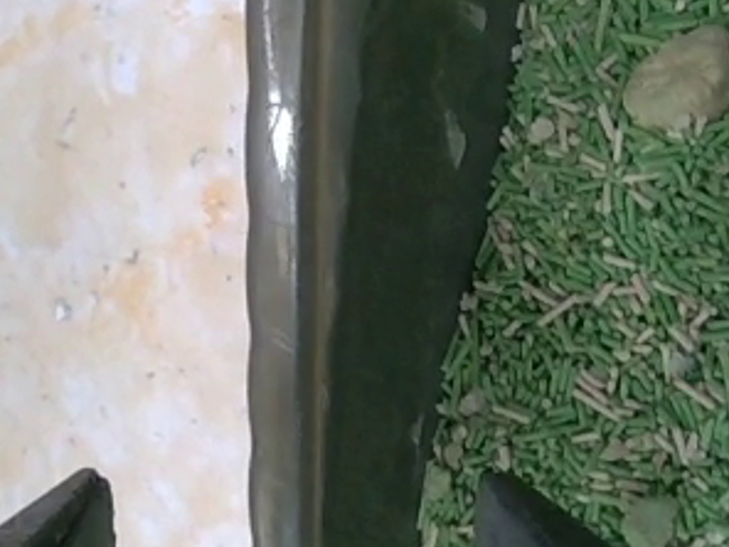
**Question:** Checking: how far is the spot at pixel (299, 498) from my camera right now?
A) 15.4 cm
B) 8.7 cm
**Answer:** A

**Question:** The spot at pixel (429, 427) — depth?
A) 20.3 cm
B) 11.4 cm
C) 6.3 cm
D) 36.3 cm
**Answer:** A

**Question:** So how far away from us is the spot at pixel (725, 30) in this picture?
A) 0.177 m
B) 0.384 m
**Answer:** A

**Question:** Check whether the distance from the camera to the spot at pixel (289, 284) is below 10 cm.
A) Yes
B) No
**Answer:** B

